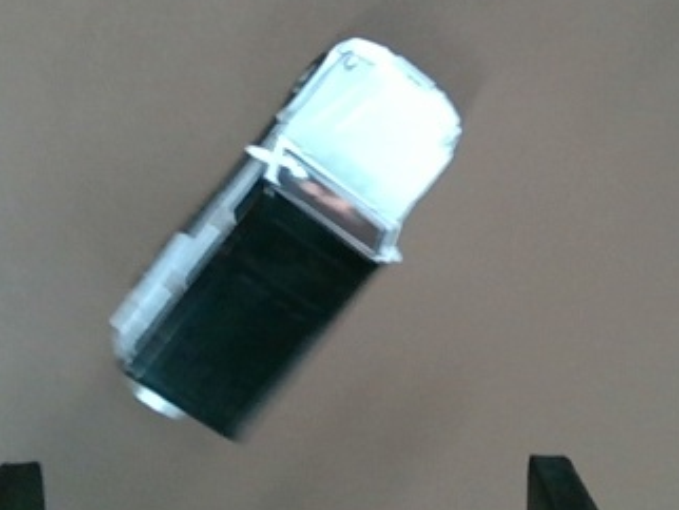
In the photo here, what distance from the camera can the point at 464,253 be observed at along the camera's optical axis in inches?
11.65

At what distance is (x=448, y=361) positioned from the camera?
309mm

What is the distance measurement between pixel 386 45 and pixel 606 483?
0.195 m

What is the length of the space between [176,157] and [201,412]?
0.274 ft

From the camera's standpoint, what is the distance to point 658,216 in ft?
0.983

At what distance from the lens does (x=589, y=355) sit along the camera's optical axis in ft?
1.033

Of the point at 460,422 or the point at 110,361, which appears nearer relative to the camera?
the point at 110,361

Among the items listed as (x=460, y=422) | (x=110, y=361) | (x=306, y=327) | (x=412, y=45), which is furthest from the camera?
(x=460, y=422)

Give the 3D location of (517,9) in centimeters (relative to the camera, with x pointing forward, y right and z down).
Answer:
(26.9, 6.0, -8.3)

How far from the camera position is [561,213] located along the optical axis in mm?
295

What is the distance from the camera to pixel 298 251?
240 millimetres

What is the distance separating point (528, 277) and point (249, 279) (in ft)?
0.371

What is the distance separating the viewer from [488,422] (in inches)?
12.55

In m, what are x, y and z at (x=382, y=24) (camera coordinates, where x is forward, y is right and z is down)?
(0.266, 0.014, -0.077)

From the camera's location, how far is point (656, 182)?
29.5 centimetres

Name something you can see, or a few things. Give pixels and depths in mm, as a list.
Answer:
- jeep [283, 266]: 241 mm

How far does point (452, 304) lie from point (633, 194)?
77 millimetres

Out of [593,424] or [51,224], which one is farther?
[593,424]
